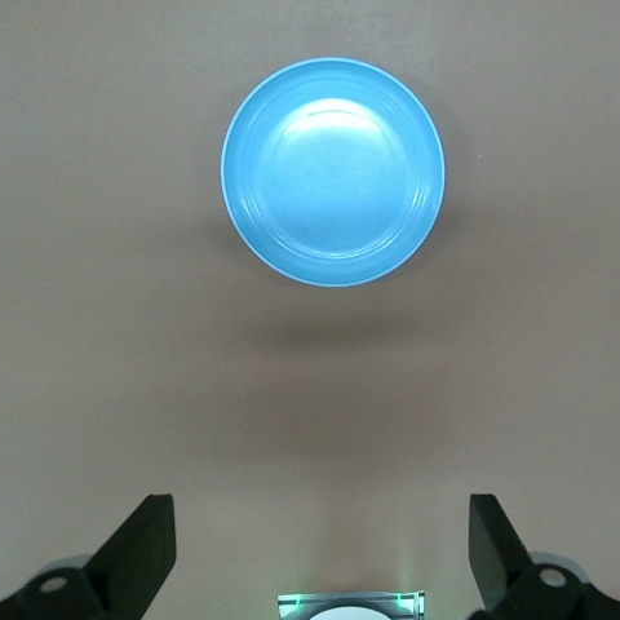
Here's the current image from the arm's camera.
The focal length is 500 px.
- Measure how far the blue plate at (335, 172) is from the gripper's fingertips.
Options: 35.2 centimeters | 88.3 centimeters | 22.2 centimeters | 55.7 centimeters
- 35.2 centimeters
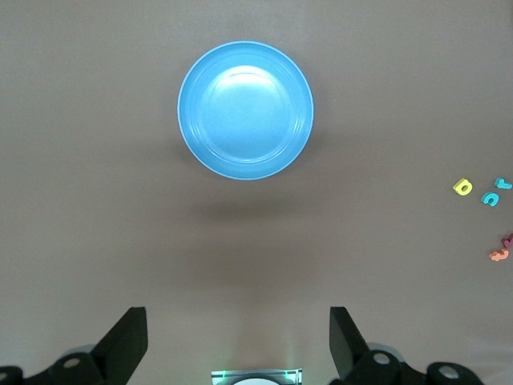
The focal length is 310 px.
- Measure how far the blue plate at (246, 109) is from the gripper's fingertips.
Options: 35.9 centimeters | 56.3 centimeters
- 35.9 centimeters
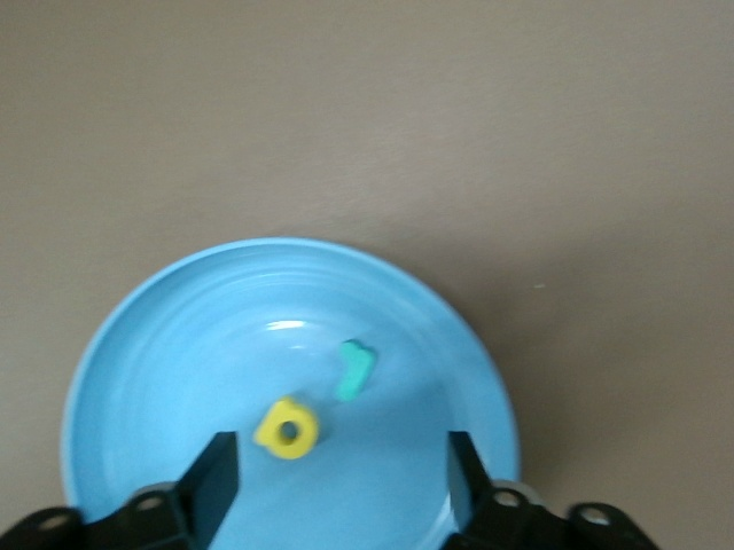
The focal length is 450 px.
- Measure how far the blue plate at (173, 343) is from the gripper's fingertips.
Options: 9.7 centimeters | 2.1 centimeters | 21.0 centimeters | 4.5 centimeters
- 9.7 centimeters
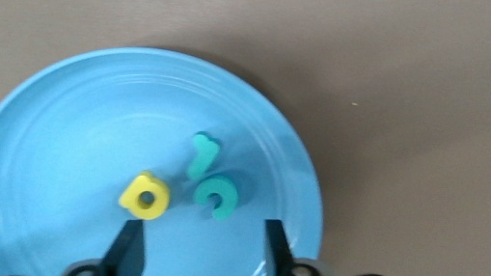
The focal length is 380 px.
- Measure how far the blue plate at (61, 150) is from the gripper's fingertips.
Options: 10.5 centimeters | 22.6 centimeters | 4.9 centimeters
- 10.5 centimeters
